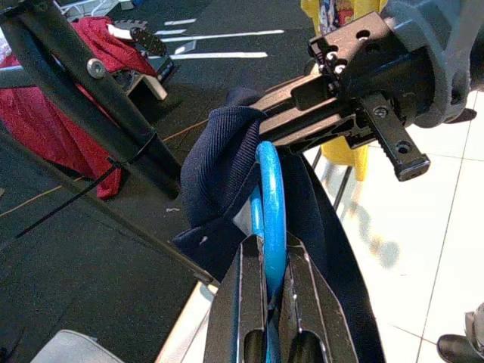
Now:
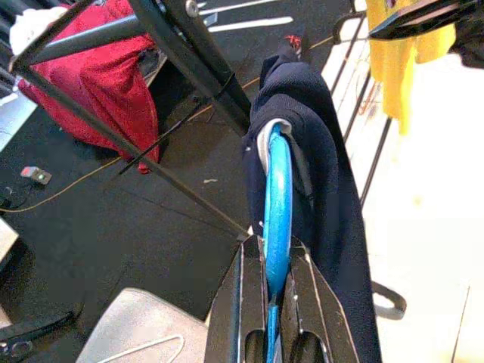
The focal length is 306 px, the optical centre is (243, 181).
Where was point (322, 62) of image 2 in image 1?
hidden
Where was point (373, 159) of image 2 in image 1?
[336, 199]
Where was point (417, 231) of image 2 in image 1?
[375, 276]
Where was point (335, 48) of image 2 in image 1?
hidden
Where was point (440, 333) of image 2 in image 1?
out of view
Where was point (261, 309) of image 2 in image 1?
on the gripper
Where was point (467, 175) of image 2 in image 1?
[424, 221]
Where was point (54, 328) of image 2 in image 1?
out of view
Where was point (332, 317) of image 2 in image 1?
on the gripper
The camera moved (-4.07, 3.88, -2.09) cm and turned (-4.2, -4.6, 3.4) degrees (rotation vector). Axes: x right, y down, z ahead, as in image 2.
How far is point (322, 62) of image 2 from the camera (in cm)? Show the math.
Match in image 1: hidden, so can't triangulate
Estimated depth ≈ 135.2 cm
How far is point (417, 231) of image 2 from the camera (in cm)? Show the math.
Match in image 1: (375, 276)
Lens distortion: small
Corrected for the turn = (375, 276) rotated by (4.2, 4.6, -3.4) degrees = (407, 246)
Disparity in y = 246 − 231 = 15 px
Pixels from centre = 246 − 181 = 65 px
Depth = (focal length × move down − pixels from centre × move ahead) ÷ disparity = (306 × 3.88 − 65 × (-2.09)) ÷ 15 = (1187.28 − (-135.85)) ÷ 15 = 1323.13 ÷ 15 = 88.2 cm
